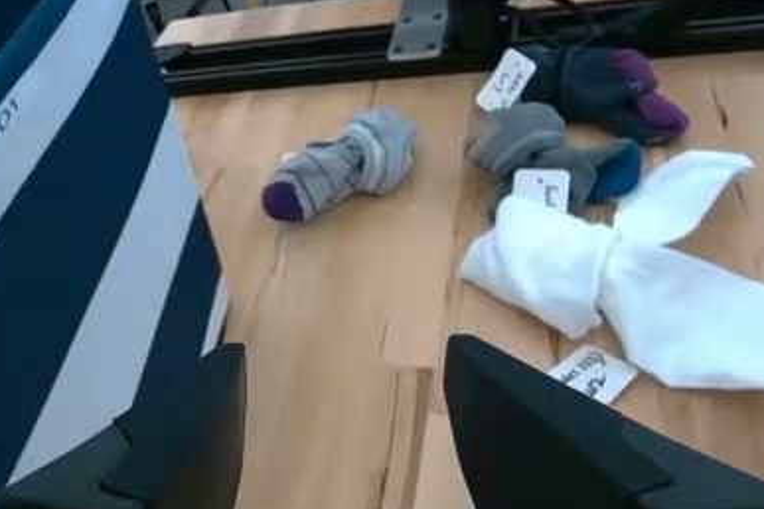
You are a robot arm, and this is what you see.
To line up with the white garment located at (727,332), the gripper must shift right.
The approach depth from the fingertips to the white garment located at (727,332) is about 8.1 inches.
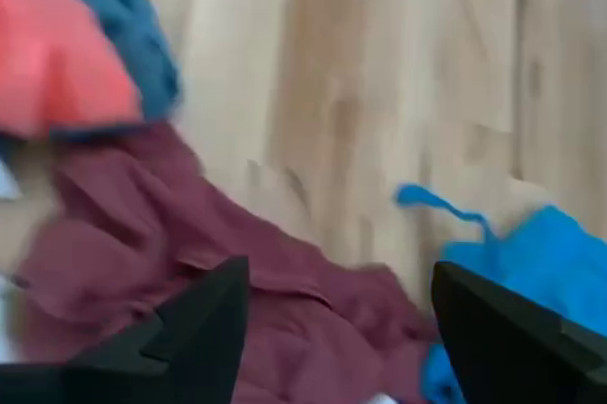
To line up with the teal garment located at (120,3), the gripper must shift left.
The approach depth from the fingertips to the maroon garment located at (149,227) is about 2.2 inches.
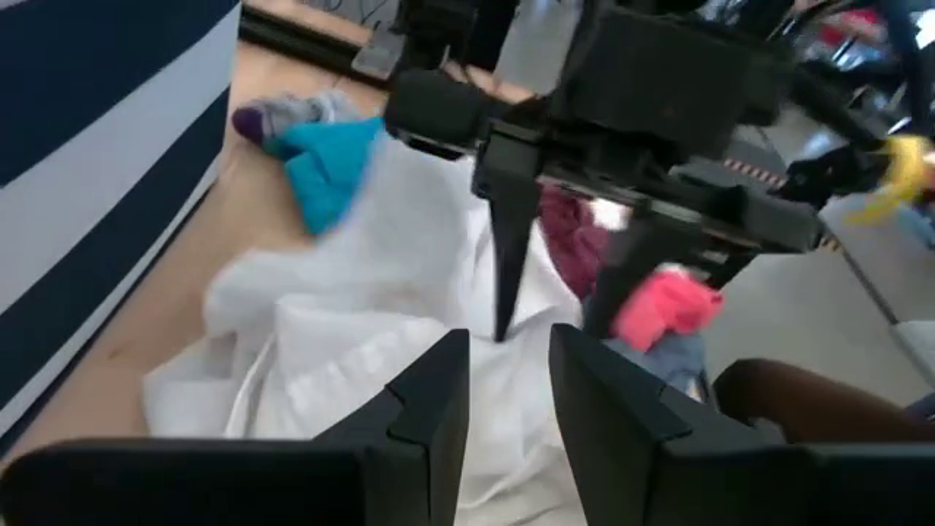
To line up with the dark grey garment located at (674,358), the gripper must shift right.
The approach depth from the fingertips to the dark grey garment is about 10.8 inches.
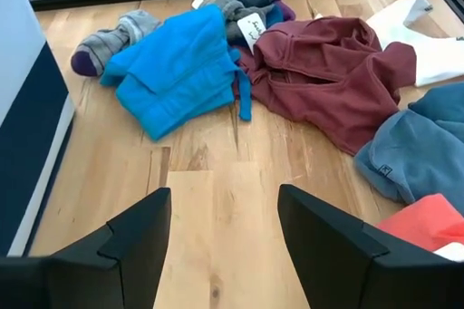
To line up with the cloth located at (174,76), the gripper must shift left.
The approach depth from the fingertips to the garment located at (327,79) is about 8.2 inches.
